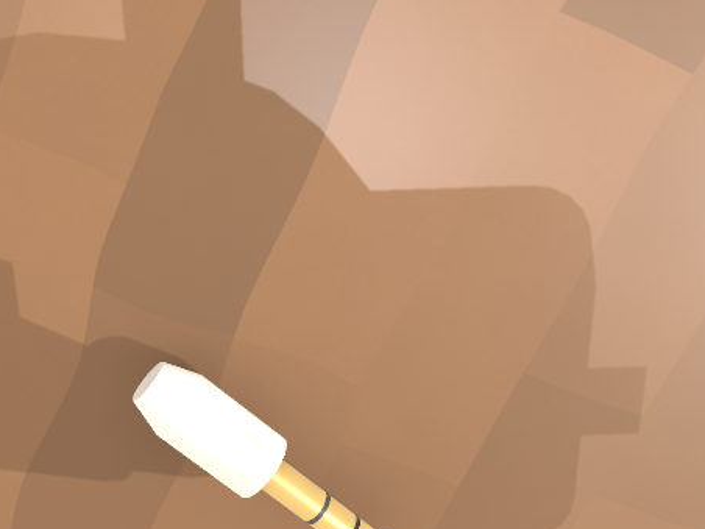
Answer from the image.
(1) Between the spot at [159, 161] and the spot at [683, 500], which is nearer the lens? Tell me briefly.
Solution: The spot at [159, 161], by the look of it.
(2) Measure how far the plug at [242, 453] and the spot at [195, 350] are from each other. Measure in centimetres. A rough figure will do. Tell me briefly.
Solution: That's roughly 2 cm.
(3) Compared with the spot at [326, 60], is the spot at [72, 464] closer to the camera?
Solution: no
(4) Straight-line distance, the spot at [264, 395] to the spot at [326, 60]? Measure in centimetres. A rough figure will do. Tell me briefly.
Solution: That's roughly 6 cm.
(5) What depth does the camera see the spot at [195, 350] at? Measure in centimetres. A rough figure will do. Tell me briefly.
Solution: Close to 15 cm.
